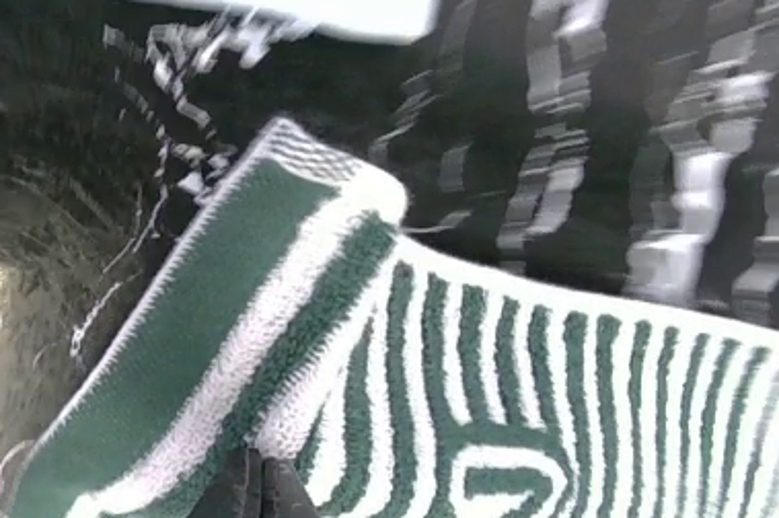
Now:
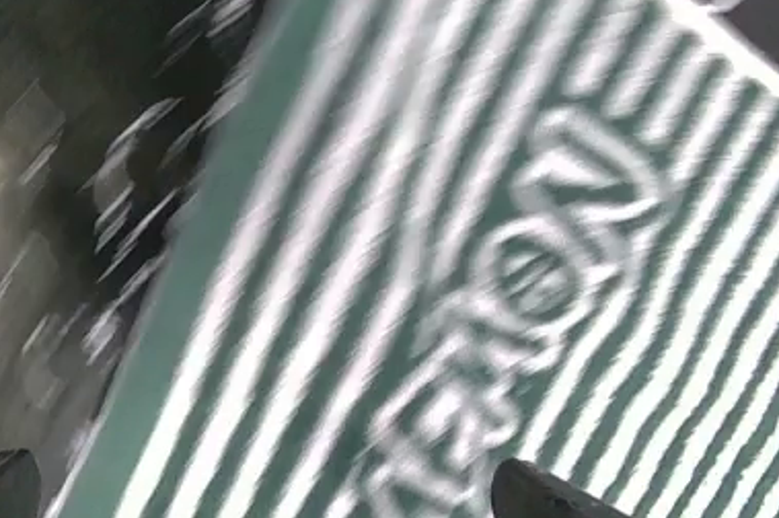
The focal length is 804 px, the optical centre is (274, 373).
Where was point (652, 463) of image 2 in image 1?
out of view
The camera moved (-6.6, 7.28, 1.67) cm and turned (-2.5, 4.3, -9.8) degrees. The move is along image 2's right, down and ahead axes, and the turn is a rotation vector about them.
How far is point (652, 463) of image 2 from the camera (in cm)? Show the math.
In image 1: out of view, so can't triangulate
Depth by eye ≈ 30.3 cm
